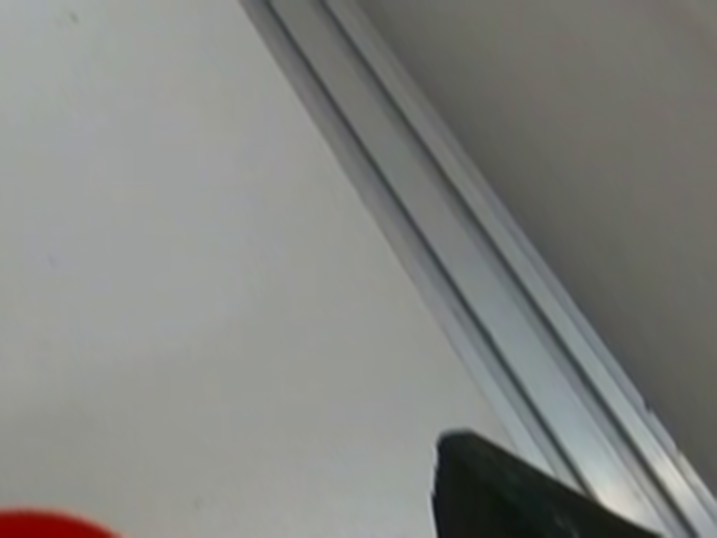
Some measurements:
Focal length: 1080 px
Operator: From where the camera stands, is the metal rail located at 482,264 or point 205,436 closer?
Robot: point 205,436
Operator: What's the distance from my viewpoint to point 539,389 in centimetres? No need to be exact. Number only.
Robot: 53
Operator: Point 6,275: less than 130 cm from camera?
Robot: yes
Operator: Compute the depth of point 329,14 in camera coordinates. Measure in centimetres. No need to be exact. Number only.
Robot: 66
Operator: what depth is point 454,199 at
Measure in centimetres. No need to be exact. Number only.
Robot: 59
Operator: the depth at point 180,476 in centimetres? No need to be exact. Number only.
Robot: 48
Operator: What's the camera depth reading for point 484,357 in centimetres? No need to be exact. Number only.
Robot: 54
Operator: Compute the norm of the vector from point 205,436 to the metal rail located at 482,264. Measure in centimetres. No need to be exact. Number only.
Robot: 17
